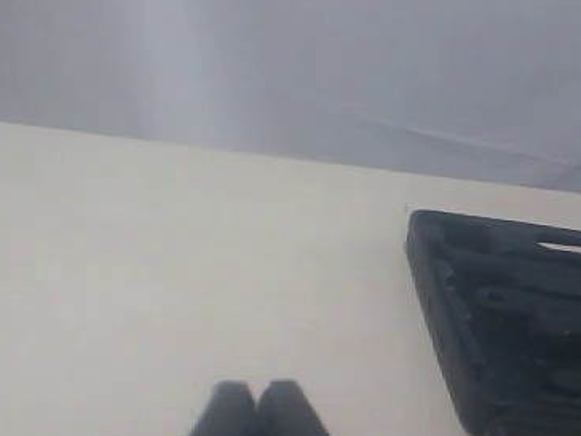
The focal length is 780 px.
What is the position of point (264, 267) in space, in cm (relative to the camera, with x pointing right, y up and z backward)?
(-1.8, -3.3, -52.5)

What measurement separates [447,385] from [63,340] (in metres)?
0.213

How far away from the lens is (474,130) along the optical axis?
3.667 ft

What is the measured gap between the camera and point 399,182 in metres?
0.691

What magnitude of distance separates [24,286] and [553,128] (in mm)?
867

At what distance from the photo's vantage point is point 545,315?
0.477 meters

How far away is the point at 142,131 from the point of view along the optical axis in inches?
39.69

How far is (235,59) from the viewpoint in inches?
39.38

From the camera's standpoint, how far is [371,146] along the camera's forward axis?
1.106 m

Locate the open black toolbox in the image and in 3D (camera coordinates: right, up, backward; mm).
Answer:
(458, 329), at (96, -64, -450)

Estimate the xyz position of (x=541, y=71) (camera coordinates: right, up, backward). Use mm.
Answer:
(340, 198, -1091)

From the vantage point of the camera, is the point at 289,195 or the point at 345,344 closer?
the point at 345,344

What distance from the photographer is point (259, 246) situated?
0.547 m

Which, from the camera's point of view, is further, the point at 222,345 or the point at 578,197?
the point at 578,197

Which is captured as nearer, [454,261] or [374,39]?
[454,261]

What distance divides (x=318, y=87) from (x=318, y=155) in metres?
0.098

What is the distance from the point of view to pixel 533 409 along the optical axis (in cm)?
39.1

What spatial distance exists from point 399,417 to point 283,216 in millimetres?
218
